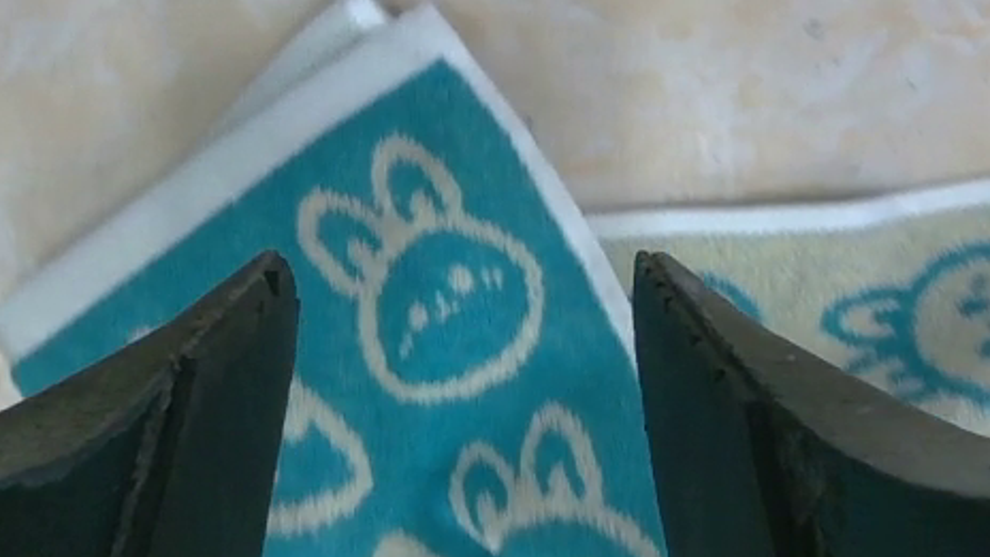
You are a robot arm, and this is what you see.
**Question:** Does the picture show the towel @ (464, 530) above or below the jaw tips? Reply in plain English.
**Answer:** In the picture, the towel @ (464, 530) is below the jaw tips.

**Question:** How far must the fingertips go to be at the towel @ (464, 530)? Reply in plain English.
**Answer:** approx 0.098 meters

